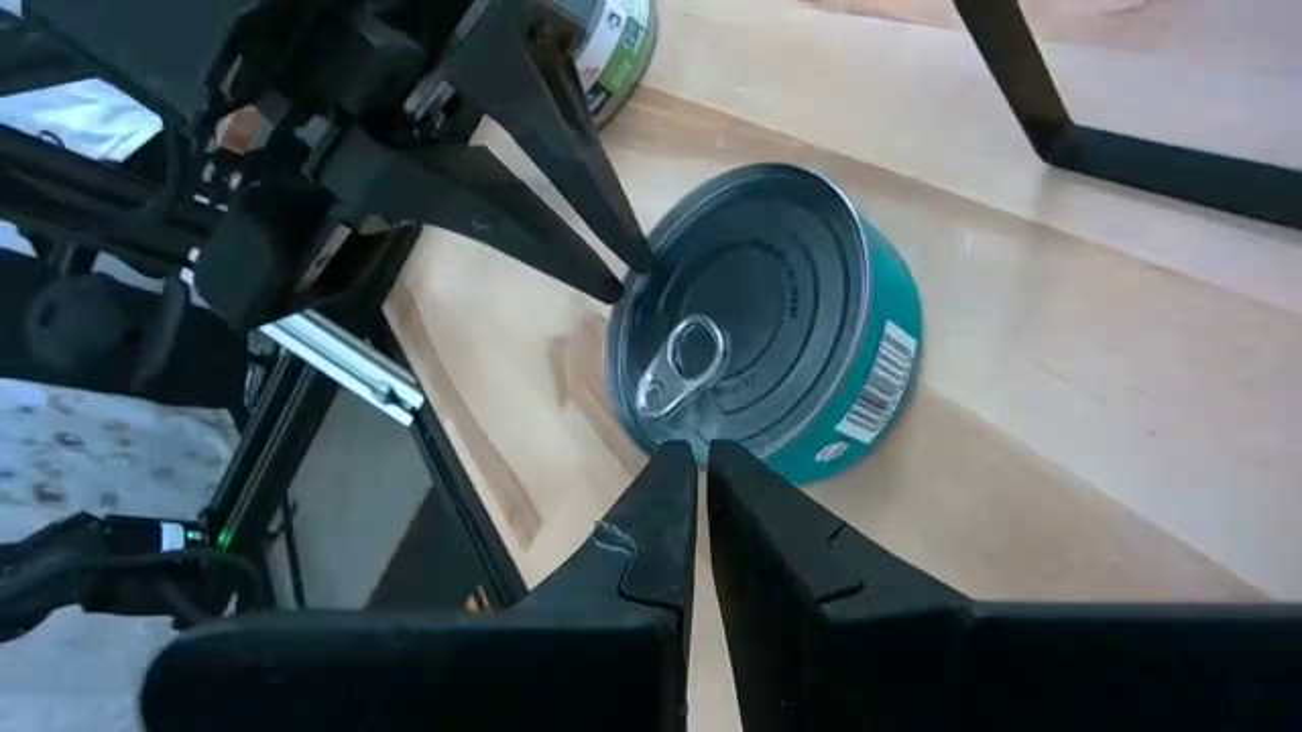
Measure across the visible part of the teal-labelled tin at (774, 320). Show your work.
Physical size ≈ 8.5 cm
Edges: (627, 286), (921, 354)
Size in the image = sqrt((921 - 627)^2 + (354 - 286)^2) = 302 px
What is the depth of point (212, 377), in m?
2.722
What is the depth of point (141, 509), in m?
2.321
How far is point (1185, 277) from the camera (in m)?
0.133
